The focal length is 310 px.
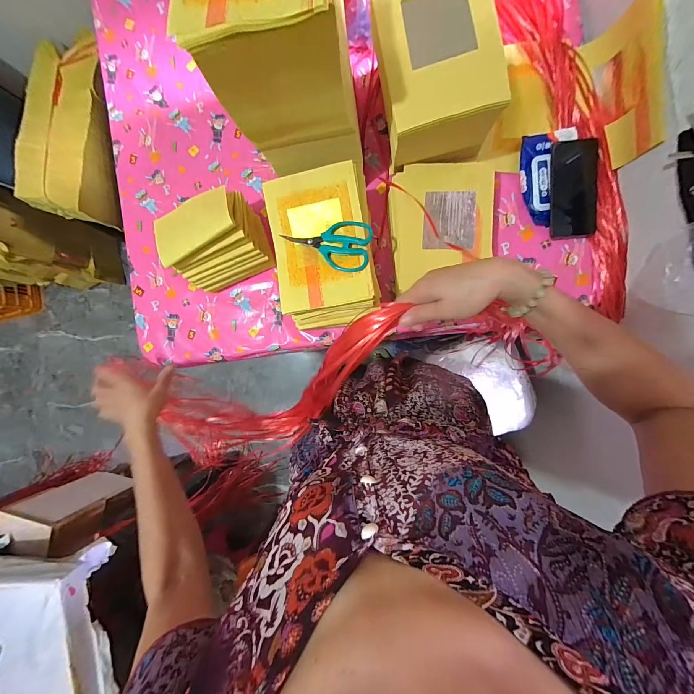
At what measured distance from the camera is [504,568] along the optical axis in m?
0.177

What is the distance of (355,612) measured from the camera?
0.533 feet

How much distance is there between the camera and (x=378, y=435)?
342 mm

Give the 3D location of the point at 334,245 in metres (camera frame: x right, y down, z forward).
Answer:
(-0.021, -0.171, 0.516)

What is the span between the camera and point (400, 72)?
0.444 m

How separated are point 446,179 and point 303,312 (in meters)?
0.355

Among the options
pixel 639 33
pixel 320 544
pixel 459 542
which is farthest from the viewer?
pixel 639 33

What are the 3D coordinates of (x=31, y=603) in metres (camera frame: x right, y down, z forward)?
(-0.667, 0.542, 0.648)

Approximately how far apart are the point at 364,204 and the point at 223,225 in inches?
9.49

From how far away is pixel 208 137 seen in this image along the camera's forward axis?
0.659 m

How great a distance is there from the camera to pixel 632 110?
0.508 metres

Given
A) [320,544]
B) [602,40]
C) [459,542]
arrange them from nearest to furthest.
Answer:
[459,542] < [320,544] < [602,40]

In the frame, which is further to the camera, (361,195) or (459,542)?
(361,195)

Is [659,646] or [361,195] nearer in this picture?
[659,646]

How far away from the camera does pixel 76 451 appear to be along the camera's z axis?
154.7 centimetres

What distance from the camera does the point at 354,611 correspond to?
16.3 centimetres

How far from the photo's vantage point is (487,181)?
547 millimetres

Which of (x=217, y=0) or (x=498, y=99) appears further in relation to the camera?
(x=498, y=99)

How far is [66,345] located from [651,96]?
220.8cm

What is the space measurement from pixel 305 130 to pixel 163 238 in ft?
1.027

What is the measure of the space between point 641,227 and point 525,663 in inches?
26.06

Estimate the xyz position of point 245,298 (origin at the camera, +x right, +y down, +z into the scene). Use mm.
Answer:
(-217, -104, 657)

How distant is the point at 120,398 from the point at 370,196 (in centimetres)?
57.4
